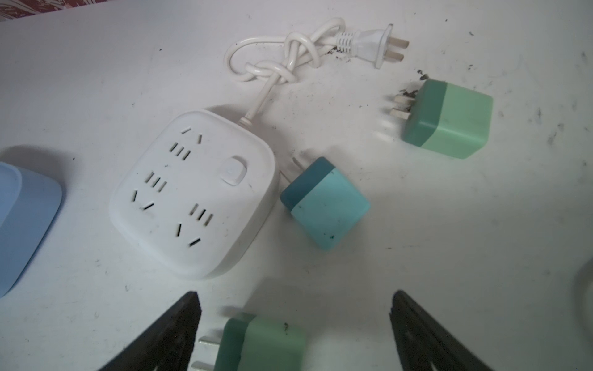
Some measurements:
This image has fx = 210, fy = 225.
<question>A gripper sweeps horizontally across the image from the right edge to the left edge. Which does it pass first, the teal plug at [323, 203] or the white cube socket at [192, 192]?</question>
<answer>The teal plug.</answer>
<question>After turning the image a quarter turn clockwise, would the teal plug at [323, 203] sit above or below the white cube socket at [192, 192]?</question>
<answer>Below.</answer>
